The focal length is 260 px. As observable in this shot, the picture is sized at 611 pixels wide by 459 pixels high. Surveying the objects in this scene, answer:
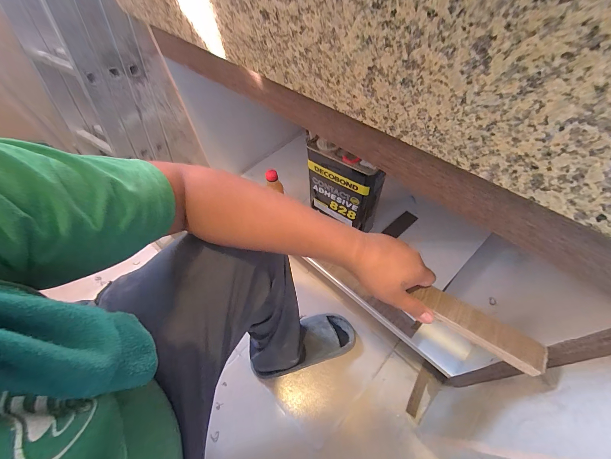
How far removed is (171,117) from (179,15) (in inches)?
15.49

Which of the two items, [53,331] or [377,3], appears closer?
[53,331]

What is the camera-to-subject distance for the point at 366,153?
34.0cm

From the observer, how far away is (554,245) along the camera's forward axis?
0.790 feet

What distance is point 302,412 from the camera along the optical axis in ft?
2.21

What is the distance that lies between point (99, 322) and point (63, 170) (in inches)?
5.27

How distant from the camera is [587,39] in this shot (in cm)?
13.6

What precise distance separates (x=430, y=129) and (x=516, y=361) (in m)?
0.30

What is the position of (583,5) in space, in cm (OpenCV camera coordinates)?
(13.7, -11.0, 13.0)

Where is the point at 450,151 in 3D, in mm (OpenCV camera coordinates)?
(123, -66, 223)

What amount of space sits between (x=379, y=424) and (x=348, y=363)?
150mm

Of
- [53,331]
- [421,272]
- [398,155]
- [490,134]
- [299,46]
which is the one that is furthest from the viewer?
[421,272]

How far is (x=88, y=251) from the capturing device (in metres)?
0.23

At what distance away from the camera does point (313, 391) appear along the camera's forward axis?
69.8 cm

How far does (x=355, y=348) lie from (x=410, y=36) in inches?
28.76

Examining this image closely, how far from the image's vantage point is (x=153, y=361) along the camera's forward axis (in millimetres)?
231

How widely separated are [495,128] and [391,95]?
8.7 centimetres

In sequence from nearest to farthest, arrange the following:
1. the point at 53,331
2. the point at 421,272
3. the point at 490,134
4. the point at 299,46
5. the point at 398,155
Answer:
the point at 53,331, the point at 490,134, the point at 299,46, the point at 398,155, the point at 421,272

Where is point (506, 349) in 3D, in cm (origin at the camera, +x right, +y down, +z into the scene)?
(23.9, 14.2, 31.6)

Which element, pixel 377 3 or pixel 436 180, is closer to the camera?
pixel 377 3

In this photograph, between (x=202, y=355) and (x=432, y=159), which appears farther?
(x=202, y=355)

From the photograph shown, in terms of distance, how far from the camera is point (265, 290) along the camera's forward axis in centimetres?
42.7

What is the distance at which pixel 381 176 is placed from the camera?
0.55 m
